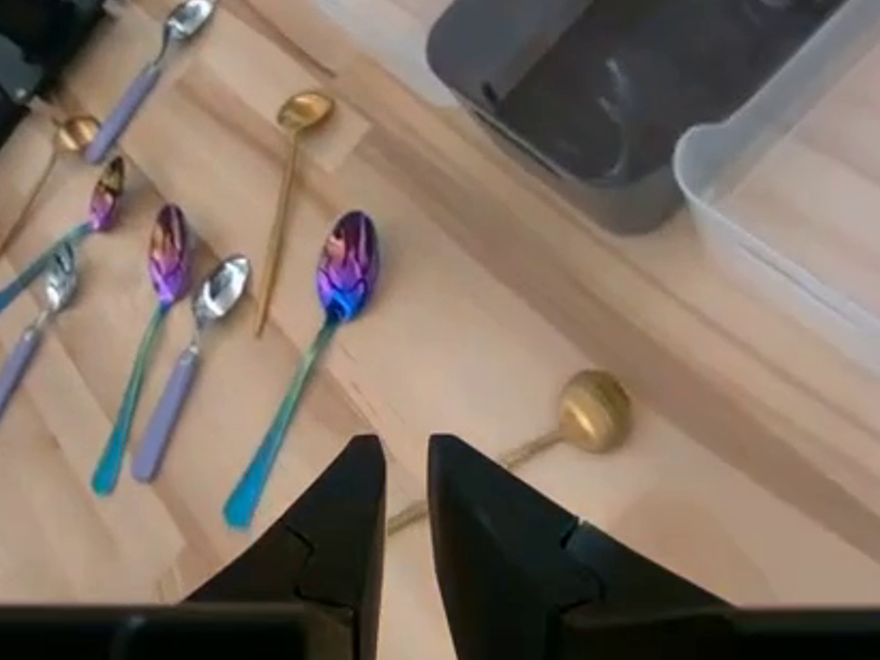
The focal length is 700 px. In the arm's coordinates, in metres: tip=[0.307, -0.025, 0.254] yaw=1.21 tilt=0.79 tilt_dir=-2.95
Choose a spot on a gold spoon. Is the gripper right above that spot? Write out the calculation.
Gold spoon: at (592, 410)
Going straight down, the gripper lands at: (629, 516)
Gap right in the image: about -0.009 m
Gap up in the image: about 0.049 m
Image right, in the arm's axes = (cos(yaw), sin(yaw)) = (cos(1.21), sin(1.21)) = (0.353, 0.936)
Image up, in the arm's axes = (-sin(yaw), cos(yaw)) = (-0.936, 0.353)
Move = gap right * image right + gap up * image up = -0.009 * (0.353, 0.936) + 0.049 * (-0.936, 0.353) = (-0.049, 0.009) m
Goal = tip + move = (0.307, -0.025) + (-0.049, 0.009) = (0.258, -0.016) m
Distance to move = sqrt((-0.049)^2 + 0.009^2) = 0.050 m
Lined up (within 0.02 m)? 0.050 >= 0.02, so no
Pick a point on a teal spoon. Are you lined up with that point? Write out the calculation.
Teal spoon: at (307, 363)
Going straight down, the gripper lands at: (629, 516)
Gap right in the image: about -0.175 m
Gap up in the image: about 0.094 m
Image right, in the arm's axes = (cos(yaw), sin(yaw)) = (cos(1.21), sin(1.21)) = (0.353, 0.936)
Image up, in the arm's axes = (-sin(yaw), cos(yaw)) = (-0.936, 0.353)
Move = gap right * image right + gap up * image up = -0.175 * (0.353, 0.936) + 0.094 * (-0.936, 0.353) = (-0.150, -0.131) m
Goal = tip + move = (0.307, -0.025) + (-0.150, -0.131) = (0.157, -0.156) m
Distance to move = sqrt((-0.150)^2 + (-0.131)^2) = 0.199 m
Lined up (within 0.02 m)? 0.199 >= 0.02, so no
